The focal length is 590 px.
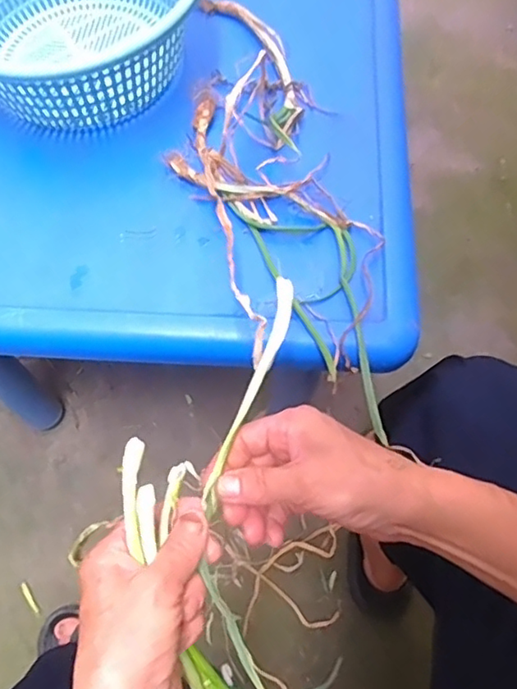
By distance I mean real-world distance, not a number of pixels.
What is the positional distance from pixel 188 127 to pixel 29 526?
0.65 m

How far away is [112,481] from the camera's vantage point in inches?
36.17

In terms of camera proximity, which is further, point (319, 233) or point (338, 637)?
point (338, 637)

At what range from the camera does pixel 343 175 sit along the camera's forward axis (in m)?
0.57

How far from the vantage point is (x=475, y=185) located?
1.17 meters

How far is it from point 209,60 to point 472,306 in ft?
2.08

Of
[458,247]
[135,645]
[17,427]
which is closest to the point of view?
[135,645]

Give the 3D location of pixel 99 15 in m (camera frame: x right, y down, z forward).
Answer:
(-0.175, -0.361, 0.648)

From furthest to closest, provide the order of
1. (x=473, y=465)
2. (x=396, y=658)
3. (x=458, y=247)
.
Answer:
(x=458, y=247) > (x=396, y=658) > (x=473, y=465)

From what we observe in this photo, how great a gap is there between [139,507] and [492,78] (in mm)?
1272

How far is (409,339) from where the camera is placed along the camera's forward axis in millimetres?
505

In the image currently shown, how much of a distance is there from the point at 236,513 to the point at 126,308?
230 mm

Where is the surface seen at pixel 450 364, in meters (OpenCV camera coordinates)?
(0.169, 0.018, 0.527)

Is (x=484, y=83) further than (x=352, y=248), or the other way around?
(x=484, y=83)

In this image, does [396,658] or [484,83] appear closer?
[396,658]

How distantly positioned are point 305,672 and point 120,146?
717mm

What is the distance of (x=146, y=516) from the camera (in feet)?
1.09

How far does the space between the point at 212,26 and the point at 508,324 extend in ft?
2.17

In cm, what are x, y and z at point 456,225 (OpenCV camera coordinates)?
(37.0, -22.3, 112.6)

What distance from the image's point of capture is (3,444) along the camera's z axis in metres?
0.94

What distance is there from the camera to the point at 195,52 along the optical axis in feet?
2.09

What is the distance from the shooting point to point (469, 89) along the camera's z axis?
1266mm

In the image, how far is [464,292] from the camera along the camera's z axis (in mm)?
1060
